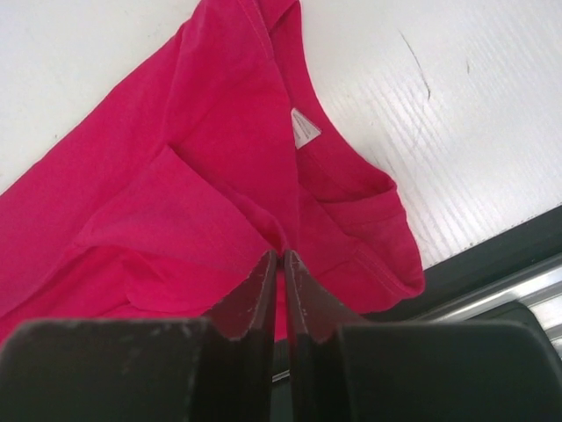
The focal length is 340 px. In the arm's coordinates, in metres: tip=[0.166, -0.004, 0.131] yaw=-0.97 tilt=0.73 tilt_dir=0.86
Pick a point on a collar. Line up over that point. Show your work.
Collar: at (330, 163)
Going straight down, the gripper lands at: (313, 215)
Error right in the image ≈ 0.012 m
Error up in the image ≈ 0.038 m
Image right, in the arm's axes = (cos(yaw), sin(yaw)) = (cos(-0.97), sin(-0.97)) = (0.565, -0.825)
Image up, in the arm's axes = (-sin(yaw), cos(yaw)) = (0.825, 0.565)
Move = error right * image right + error up * image up = 0.012 * (0.565, -0.825) + 0.038 * (0.825, 0.565) = (0.038, 0.012) m
New position = tip + move = (0.166, -0.004) + (0.038, 0.012) = (0.204, 0.008) m
Length of the move = sqrt(0.038^2 + 0.012^2) = 0.040 m
Lined up before the move (within 0.02 m)? 0.040 >= 0.02, so no
